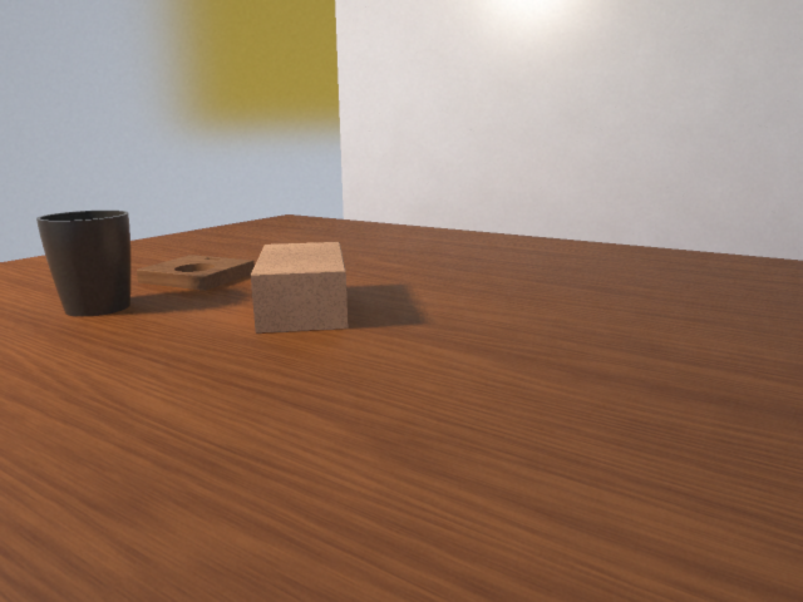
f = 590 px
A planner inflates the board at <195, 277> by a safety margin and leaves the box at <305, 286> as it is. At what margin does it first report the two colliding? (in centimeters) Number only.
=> 5
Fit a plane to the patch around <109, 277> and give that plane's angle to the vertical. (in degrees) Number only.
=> 7
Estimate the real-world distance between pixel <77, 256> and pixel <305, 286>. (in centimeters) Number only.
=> 16
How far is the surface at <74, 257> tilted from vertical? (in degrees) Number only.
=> 5
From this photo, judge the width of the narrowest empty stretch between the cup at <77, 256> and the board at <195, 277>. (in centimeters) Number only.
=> 5
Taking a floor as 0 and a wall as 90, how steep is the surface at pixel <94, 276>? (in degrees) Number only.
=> 83
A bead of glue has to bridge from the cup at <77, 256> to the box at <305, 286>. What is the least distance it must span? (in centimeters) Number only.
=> 10
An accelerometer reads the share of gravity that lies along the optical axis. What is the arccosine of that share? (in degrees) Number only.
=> 74
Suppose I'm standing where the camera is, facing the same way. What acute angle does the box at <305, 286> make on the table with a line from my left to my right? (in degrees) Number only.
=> 82
